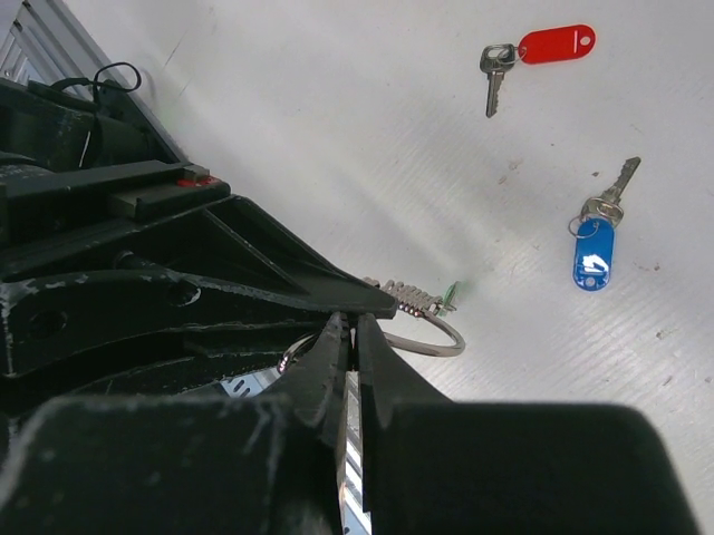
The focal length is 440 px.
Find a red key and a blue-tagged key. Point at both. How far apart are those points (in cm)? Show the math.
Red key: at (571, 41), depth ≈ 29.5 cm
Blue-tagged key: at (600, 214), depth ≈ 28.8 cm
Difference across the image ≈ 12.1 cm
Depth difference = 29.5 − 28.8 = 0.7 cm
Distance = √(difference across the image² + depth difference²) = √(12.1² + 0.7²) = 12.1 cm
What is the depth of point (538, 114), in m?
0.306
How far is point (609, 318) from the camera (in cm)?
28.9
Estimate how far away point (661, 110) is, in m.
0.276
